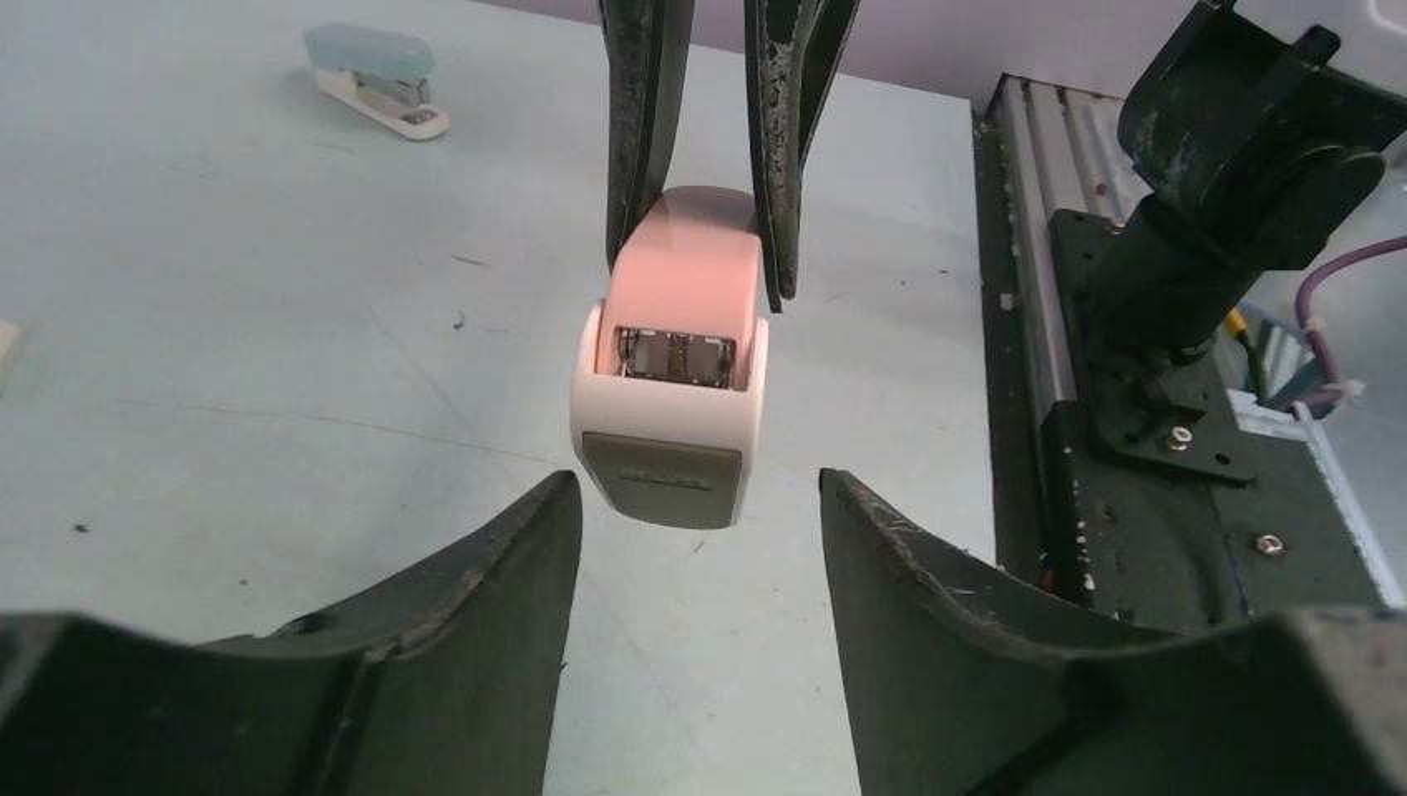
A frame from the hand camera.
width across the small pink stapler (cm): 3
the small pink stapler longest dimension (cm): 6
